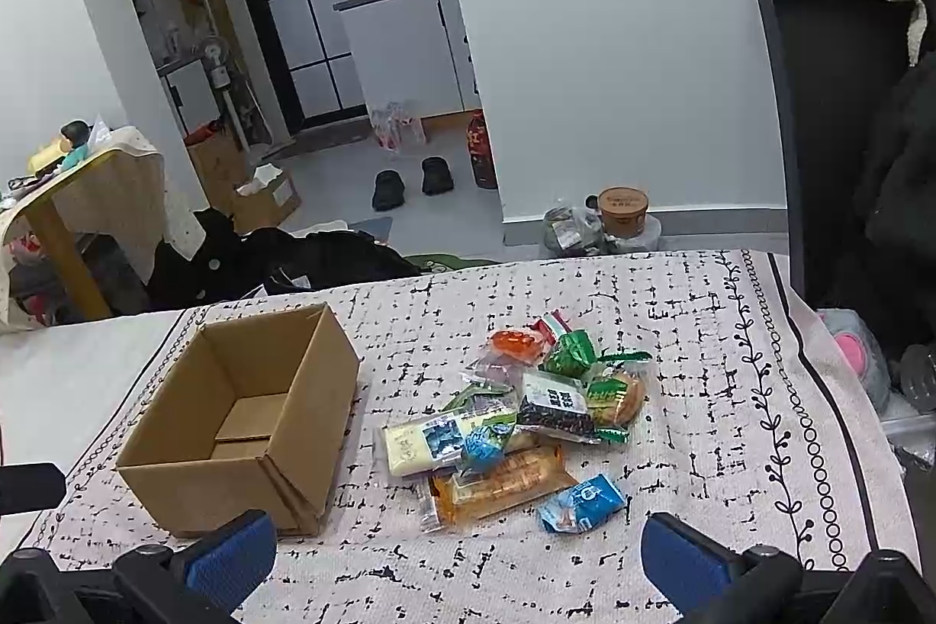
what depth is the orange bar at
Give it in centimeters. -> 41.6 centimeters
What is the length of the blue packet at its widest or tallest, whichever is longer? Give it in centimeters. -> 6.1 centimeters
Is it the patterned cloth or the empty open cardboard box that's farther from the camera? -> the empty open cardboard box
